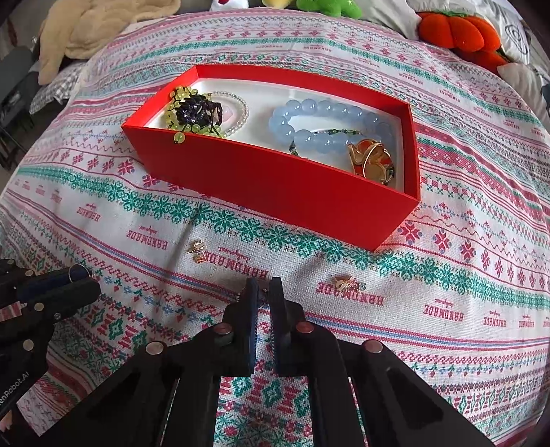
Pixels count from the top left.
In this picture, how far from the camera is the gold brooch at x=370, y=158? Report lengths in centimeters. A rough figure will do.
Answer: about 10 cm
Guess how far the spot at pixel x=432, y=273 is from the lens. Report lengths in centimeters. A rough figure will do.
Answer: about 12 cm
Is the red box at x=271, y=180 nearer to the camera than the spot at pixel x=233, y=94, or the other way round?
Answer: the red box at x=271, y=180
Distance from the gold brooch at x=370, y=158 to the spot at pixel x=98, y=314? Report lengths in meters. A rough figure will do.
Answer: about 0.20 m
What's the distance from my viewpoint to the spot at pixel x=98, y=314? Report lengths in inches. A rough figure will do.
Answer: about 4 in
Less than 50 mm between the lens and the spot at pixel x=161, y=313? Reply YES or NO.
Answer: NO
